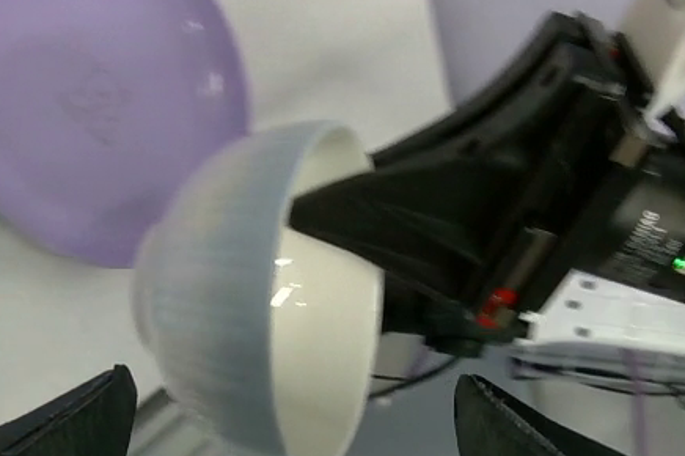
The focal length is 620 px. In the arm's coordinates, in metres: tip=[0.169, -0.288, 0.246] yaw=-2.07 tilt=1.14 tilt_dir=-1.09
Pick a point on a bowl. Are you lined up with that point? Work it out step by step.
Bowl: pixel (249, 307)
Going straight down, the gripper lands at: (244, 377)
Gap right in the image ≈ -0.003 m
Gap up in the image ≈ 0.018 m
Image right, in the arm's axes = (cos(yaw), sin(yaw)) = (cos(-2.07), sin(-2.07)) = (-0.479, -0.878)
Image up, in the arm's axes = (-sin(yaw), cos(yaw)) = (0.878, -0.479)
Move = gap right * image right + gap up * image up = -0.003 * (-0.479, -0.878) + 0.018 * (0.878, -0.479) = (0.017, -0.006) m
New position = tip + move = (0.169, -0.288) + (0.017, -0.006) = (0.186, -0.294) m
Length of the move = sqrt(0.017^2 + (-0.006)^2) = 0.018 m
Lined up (within 0.02 m)? 0.018 < 0.02, so yes
